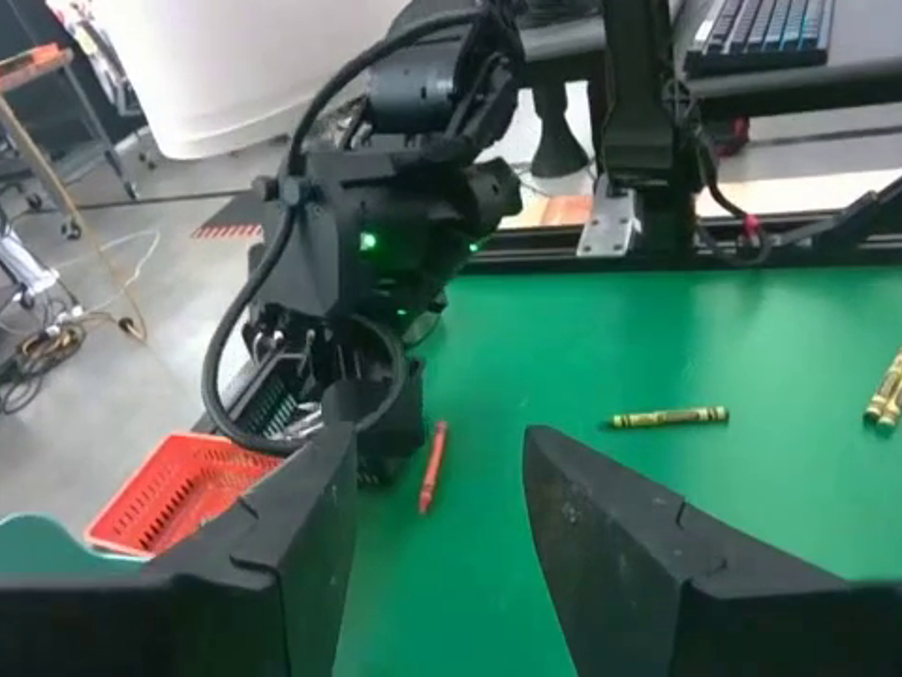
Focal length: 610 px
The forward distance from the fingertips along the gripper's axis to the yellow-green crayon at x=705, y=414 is 12.1 in.
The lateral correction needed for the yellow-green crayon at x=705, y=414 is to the right.
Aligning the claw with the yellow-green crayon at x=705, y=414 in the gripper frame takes 8.8 in to the right and 5.7 in down.
